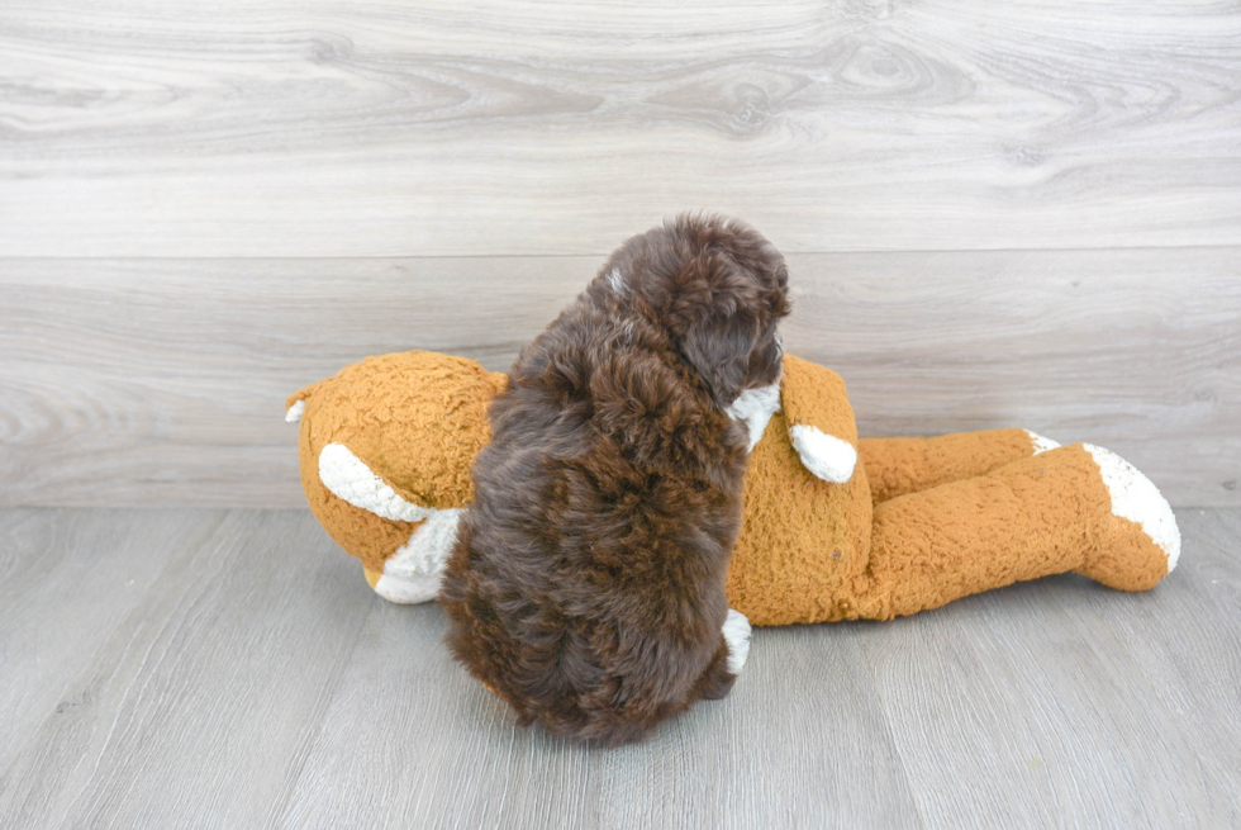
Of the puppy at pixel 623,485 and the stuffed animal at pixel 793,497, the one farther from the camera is the stuffed animal.
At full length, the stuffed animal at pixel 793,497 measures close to 551 mm.
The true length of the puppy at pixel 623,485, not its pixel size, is 274 mm.
